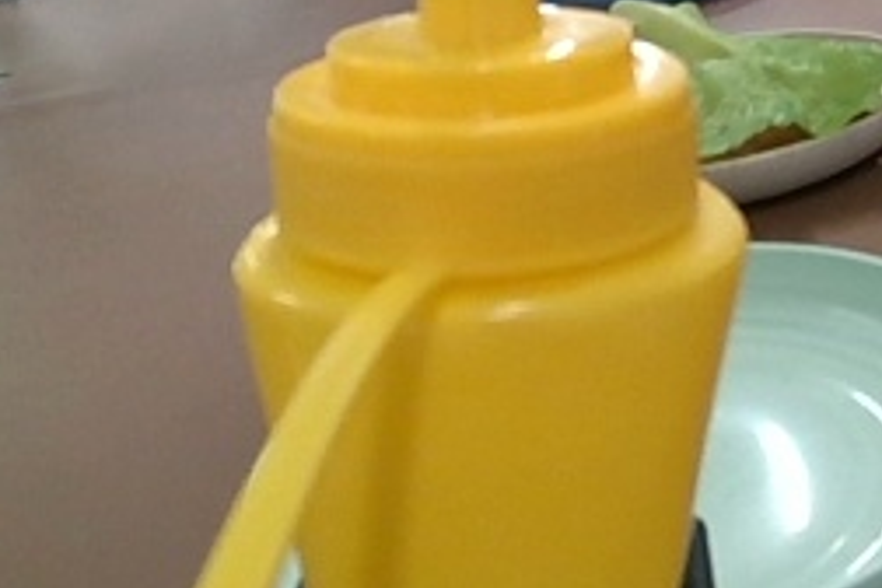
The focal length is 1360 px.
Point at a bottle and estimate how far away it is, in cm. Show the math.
Pixel: (491, 148)
Edges: (238, 288), (717, 375)
Size in pixels = sqrt((717 - 238)**2 + (375 - 288)**2) = 487 px
Real size ~ 3.9 cm
Distance = focal length * real size / size in pixels = 1360 * 3.9 / 487 = 10.9 cm
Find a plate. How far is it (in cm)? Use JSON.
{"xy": [866, 404], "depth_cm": 36.2}
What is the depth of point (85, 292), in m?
0.59
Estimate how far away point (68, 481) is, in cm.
42.6
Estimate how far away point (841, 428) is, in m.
0.35
